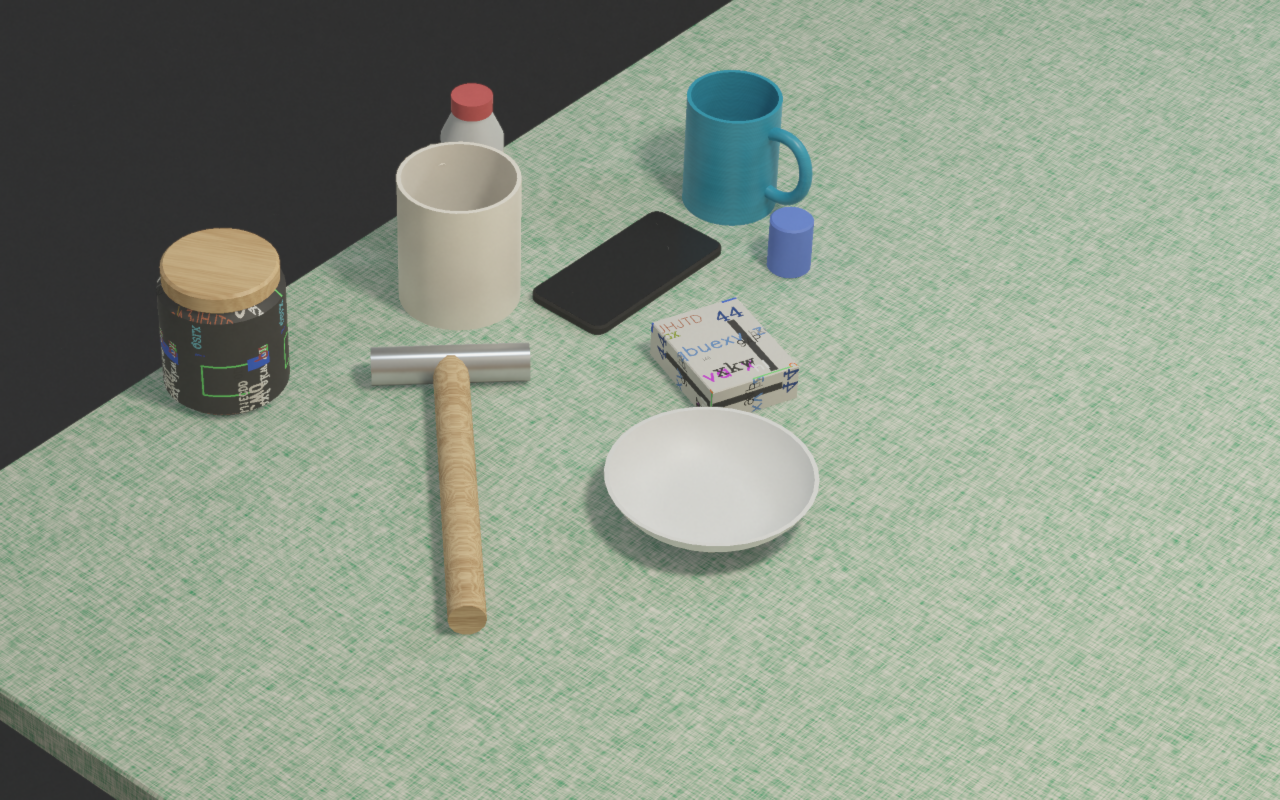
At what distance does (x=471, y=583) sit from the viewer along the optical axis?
81.35 inches

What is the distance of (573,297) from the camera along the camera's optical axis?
233.1 cm

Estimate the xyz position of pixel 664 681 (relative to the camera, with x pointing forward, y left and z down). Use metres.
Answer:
(2.038, -0.015, 0.176)

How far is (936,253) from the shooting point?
2.40m

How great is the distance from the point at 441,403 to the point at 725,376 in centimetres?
19.6

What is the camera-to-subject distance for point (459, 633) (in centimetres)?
206.7

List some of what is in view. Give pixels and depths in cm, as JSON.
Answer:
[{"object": "phone", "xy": [626, 272], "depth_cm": 235.6}, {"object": "jar", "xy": [223, 322], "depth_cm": 217.2}]

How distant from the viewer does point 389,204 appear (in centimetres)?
362.3

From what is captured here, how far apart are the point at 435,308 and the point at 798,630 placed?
1.292 feet

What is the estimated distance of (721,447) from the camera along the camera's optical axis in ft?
7.22

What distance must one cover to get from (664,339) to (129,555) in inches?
15.99

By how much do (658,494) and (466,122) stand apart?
342mm

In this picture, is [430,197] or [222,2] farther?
[222,2]

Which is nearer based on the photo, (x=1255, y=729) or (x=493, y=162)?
(x=1255, y=729)

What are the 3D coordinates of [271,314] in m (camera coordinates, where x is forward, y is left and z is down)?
(2.190, 0.248, -0.058)

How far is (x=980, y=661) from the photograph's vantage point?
6.762 feet

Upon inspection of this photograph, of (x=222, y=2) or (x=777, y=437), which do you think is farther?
(x=222, y=2)

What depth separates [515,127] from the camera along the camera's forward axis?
3.75 meters
